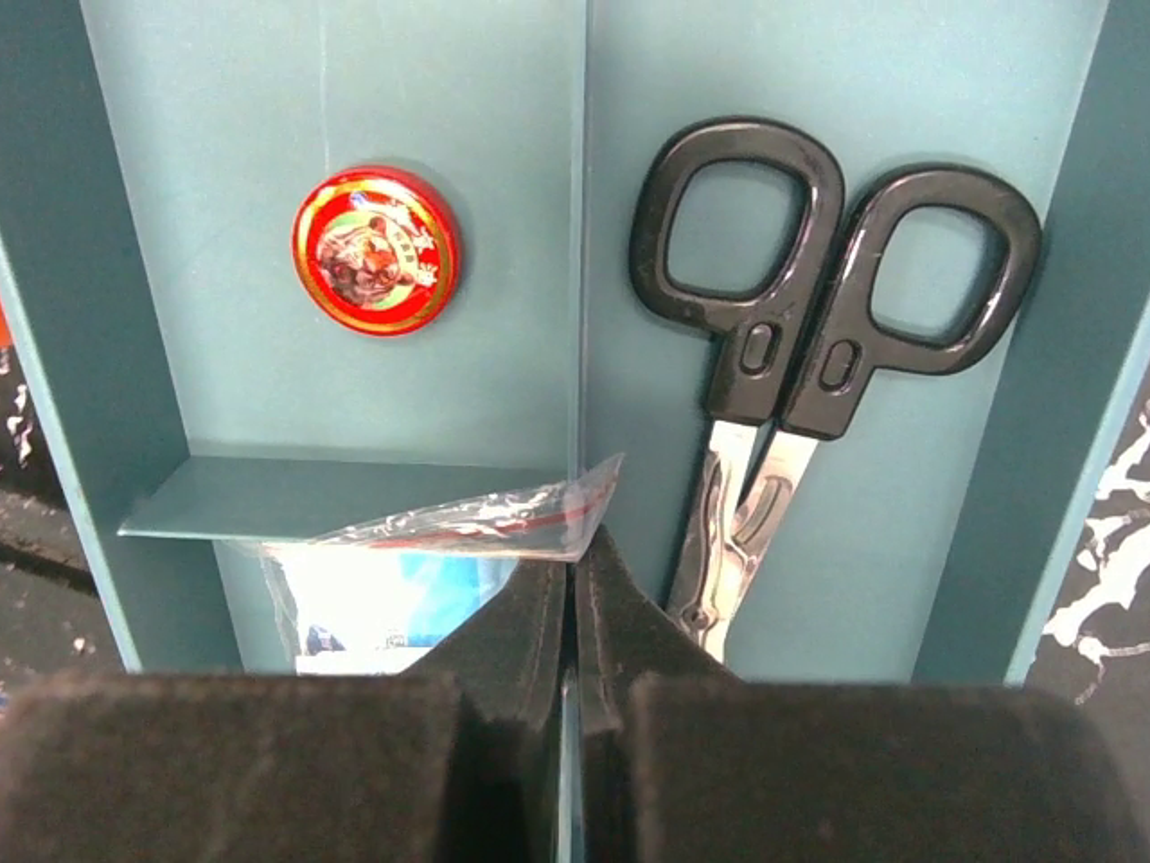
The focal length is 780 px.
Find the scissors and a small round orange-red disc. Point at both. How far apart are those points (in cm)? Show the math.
Scissors: pixel (805, 349), depth ≈ 12.8 cm
Small round orange-red disc: pixel (376, 238), depth ≈ 12.1 cm
Gap in the image plane ≈ 7.1 cm
Depth gap = 12.8 − 12.1 = 0.7 cm
Total distance = √(gap in the image plane² + depth gap²) = √(7.1² + 0.7²) = 7.1 cm
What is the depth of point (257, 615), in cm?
15.4
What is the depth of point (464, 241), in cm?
12.6
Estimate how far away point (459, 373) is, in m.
0.133
